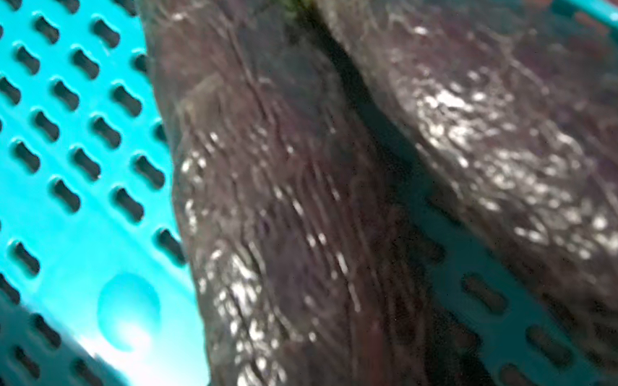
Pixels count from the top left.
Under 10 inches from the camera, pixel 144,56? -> Yes.
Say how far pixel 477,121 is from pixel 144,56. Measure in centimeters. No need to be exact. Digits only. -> 9
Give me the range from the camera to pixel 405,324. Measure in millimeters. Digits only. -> 68
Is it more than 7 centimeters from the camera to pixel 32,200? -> Yes.
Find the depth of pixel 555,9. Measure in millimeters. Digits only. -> 79
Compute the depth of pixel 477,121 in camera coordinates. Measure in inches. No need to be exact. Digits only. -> 3
